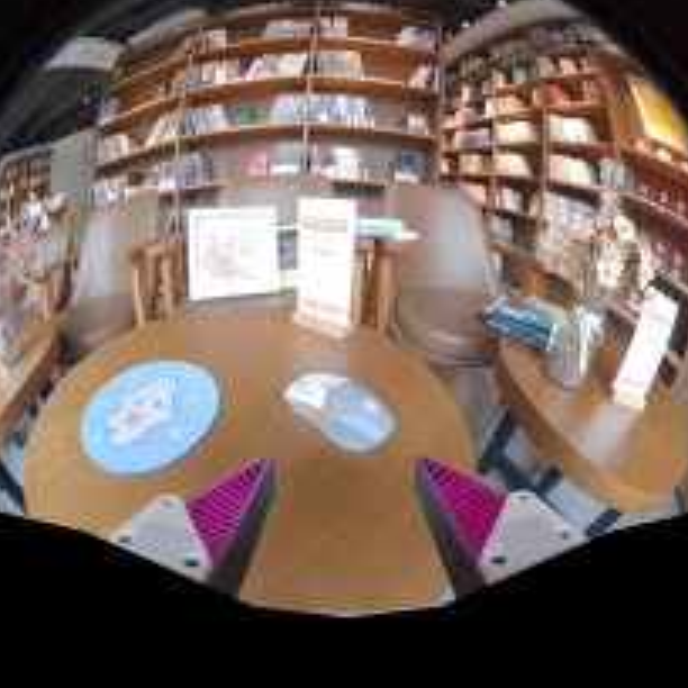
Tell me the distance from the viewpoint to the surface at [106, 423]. 25.6cm
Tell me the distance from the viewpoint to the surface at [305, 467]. 25.9cm
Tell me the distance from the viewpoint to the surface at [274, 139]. 167.5cm
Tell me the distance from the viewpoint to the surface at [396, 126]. 166.9cm
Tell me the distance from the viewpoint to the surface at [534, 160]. 184.2cm
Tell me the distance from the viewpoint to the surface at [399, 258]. 103.1cm
